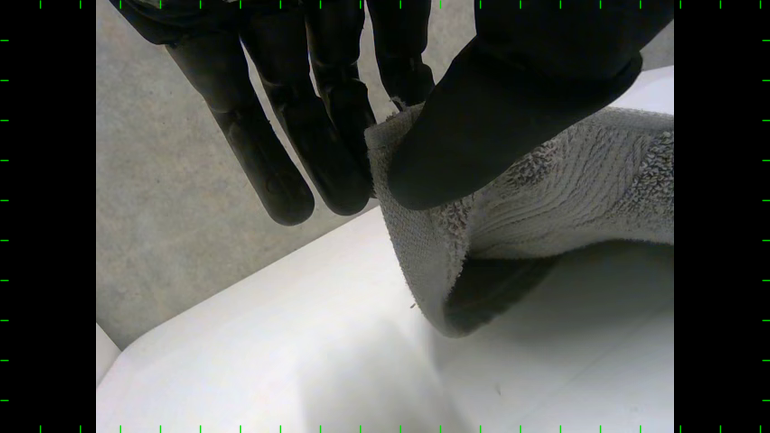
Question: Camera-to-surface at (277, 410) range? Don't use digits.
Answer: Thirty-six centimetres.

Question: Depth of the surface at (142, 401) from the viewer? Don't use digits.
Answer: Forty-four centimetres.

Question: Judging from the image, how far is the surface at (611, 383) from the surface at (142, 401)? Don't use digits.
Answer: Fifty-two centimetres.

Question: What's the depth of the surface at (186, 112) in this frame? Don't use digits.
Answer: Fifty-eight centimetres.

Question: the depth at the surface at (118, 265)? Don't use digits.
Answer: Fifty-nine centimetres.

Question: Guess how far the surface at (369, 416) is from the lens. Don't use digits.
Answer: Thirty-one centimetres.

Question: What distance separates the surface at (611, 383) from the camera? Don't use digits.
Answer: Twenty-three centimetres.

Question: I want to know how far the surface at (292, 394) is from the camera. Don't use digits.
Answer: Thirty-seven centimetres.

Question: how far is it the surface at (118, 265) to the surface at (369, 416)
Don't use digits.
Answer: Fifty-two centimetres.

